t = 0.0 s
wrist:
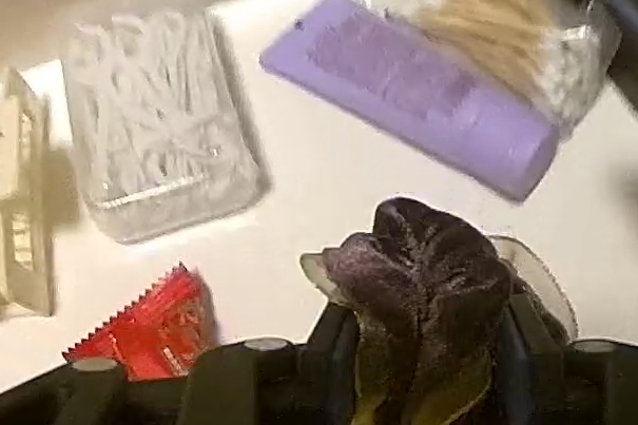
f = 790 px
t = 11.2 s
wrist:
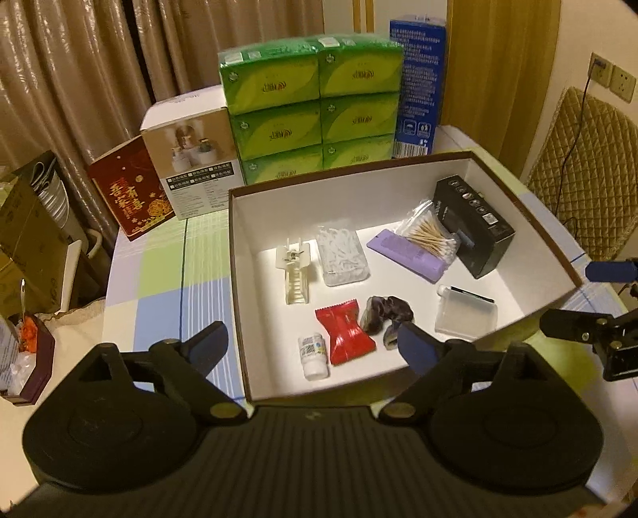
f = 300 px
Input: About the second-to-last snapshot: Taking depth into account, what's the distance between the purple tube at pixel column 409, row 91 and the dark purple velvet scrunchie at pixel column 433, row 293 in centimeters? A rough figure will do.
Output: 14 cm.
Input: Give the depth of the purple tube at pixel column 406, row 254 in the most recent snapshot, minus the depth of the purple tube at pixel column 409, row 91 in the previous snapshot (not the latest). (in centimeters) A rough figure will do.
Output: 11 cm.
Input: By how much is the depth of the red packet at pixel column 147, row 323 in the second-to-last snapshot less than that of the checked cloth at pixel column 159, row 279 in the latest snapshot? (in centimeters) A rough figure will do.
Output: 18 cm.
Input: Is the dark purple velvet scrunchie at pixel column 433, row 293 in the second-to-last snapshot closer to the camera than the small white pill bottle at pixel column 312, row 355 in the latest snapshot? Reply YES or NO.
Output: YES.
